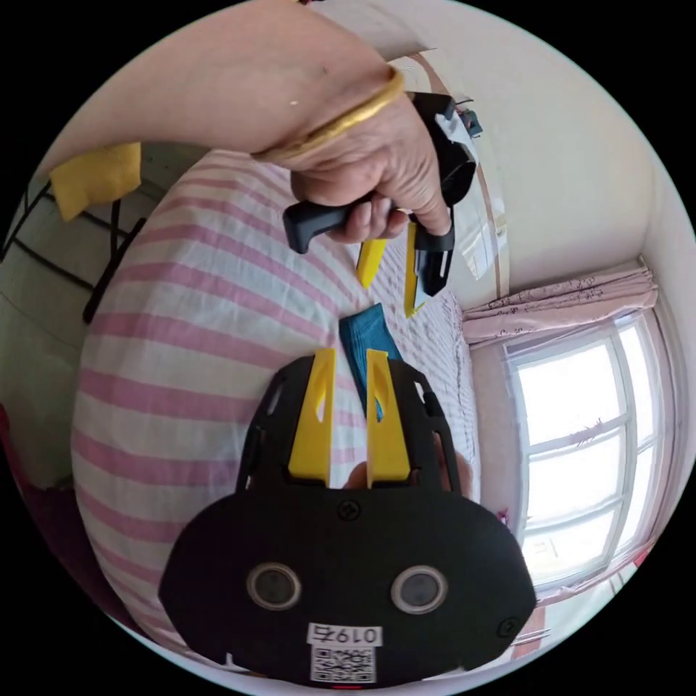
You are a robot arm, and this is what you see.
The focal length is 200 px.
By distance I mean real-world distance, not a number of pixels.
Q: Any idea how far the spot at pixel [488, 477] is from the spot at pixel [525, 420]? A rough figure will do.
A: roughly 1.0 m
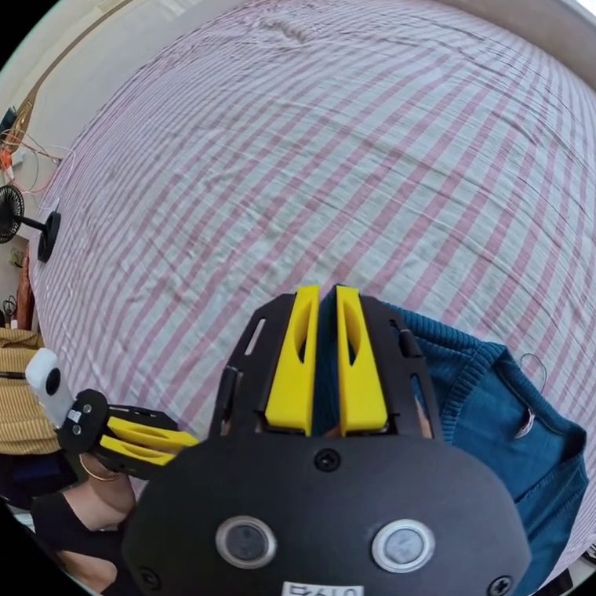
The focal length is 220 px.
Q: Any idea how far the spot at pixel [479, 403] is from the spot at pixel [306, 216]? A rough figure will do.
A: roughly 0.4 m
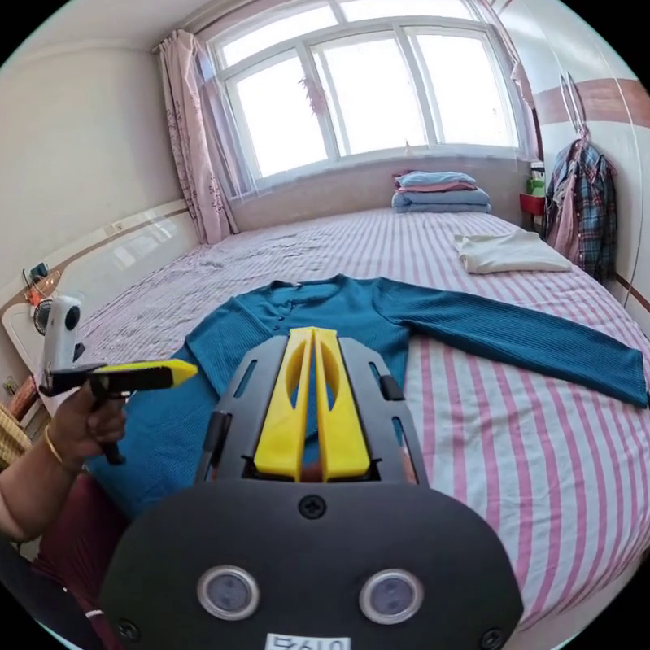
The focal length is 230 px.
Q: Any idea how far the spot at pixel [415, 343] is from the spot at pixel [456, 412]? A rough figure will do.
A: roughly 0.2 m
